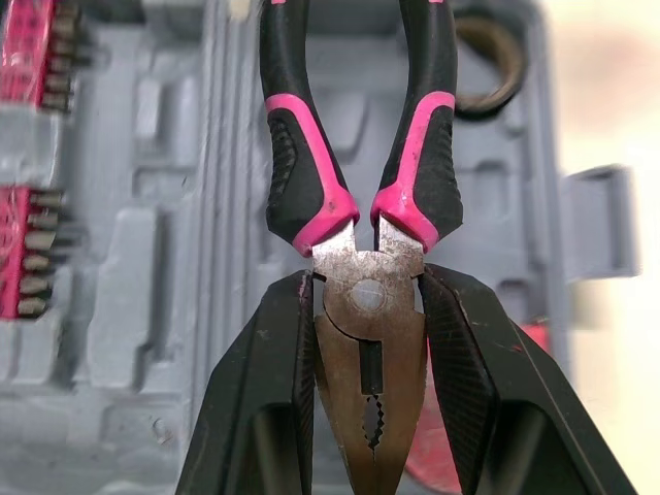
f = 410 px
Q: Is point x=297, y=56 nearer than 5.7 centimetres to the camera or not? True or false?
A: false
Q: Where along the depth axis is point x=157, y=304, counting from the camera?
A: roughly 14.4 centimetres
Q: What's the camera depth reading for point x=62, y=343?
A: roughly 14.2 centimetres
